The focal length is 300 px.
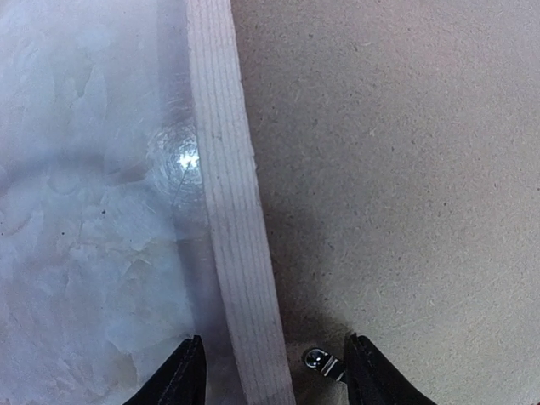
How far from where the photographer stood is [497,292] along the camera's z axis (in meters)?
0.11

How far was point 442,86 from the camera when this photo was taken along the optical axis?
0.11 meters

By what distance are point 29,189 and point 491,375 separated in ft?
0.75

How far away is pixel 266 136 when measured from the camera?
97 mm

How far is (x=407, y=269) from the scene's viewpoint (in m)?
0.10

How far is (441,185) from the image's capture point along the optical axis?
10.4 centimetres

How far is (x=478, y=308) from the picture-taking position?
0.348 ft

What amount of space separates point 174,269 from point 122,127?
54 mm

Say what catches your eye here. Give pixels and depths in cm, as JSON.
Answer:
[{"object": "small metal clip", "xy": [320, 360], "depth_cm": 9.7}]

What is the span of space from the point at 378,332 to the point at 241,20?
0.13m

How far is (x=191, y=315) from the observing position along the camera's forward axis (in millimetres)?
99

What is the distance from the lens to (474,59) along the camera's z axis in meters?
0.11

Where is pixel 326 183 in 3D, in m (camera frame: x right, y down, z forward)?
(0.019, -0.006, 0.099)

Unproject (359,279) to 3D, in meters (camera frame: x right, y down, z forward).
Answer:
(0.031, 0.027, 0.099)

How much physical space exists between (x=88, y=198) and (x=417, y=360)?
0.14 m
